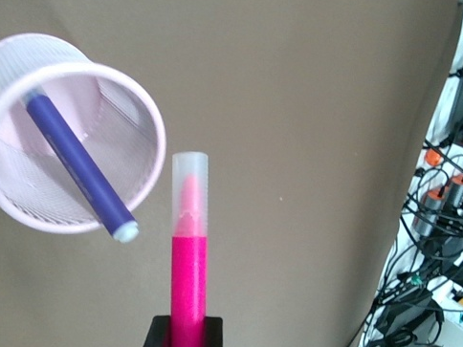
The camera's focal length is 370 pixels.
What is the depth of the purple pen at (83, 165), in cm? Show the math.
Real size: about 1.5 cm
Endpoints: (70, 174), (92, 159)
Size in the image = sqrt((92 - 70)^2 + (174 - 159)^2) = 27 px
Distance = focal length * real size / size in the image = 370 * 1.5 / 27 = 20.6 cm
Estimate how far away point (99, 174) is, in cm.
20.6
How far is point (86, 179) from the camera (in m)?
0.202
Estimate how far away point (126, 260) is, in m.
0.367
